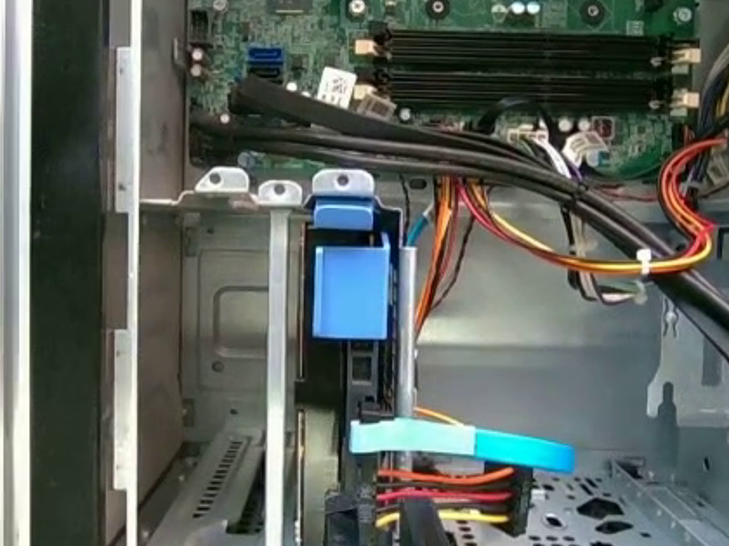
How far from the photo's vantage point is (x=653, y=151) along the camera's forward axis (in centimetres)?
33.8

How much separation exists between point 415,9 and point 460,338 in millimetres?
166

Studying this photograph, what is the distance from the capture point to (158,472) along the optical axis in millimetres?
290

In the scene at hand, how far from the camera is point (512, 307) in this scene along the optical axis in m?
0.359

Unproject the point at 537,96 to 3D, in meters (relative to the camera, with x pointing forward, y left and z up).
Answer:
(0.327, -0.082, 0.084)

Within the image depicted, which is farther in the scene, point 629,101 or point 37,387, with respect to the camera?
point 629,101

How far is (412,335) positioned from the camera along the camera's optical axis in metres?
0.206

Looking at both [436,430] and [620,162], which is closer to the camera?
[436,430]

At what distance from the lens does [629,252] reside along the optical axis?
0.879 ft

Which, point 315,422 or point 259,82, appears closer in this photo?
point 315,422

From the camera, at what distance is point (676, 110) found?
33.4cm

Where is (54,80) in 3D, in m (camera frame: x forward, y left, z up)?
(0.172, 0.080, 0.050)

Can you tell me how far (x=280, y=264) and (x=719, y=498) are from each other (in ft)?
0.793

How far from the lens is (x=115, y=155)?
0.181 m

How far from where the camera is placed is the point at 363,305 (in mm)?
196

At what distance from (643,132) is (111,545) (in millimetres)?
292

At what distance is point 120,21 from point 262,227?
17.3 centimetres

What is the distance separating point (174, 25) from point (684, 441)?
0.316m

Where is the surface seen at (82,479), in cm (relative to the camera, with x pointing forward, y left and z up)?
(18.0, 7.5, -5.5)

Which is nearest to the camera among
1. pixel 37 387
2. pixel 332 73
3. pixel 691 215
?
pixel 37 387

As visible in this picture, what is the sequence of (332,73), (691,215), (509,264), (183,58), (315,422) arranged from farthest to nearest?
(509,264) > (183,58) > (691,215) > (332,73) > (315,422)

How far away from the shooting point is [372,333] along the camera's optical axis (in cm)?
19.7

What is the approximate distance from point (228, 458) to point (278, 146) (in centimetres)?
14.1
